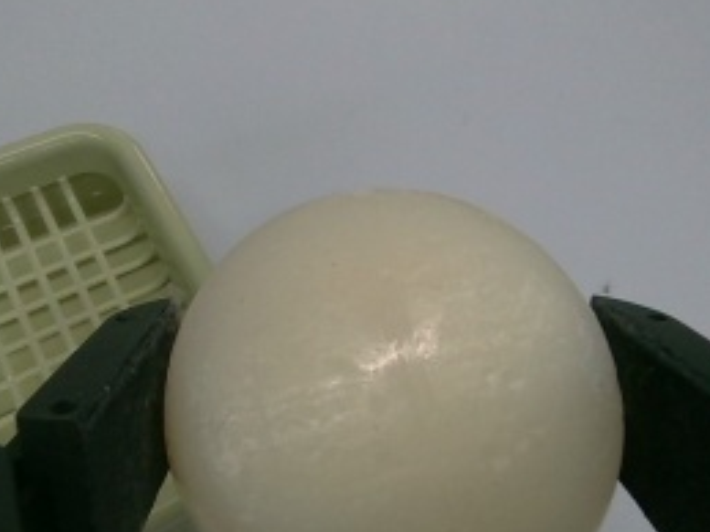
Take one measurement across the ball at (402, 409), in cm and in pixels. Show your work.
True size: about 6.1 cm
Edge pixels: (168, 409), (620, 409)
Size in pixels = 620 - 168 = 452 px
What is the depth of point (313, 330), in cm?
7.7
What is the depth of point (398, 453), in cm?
7.1
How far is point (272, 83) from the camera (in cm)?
24.2
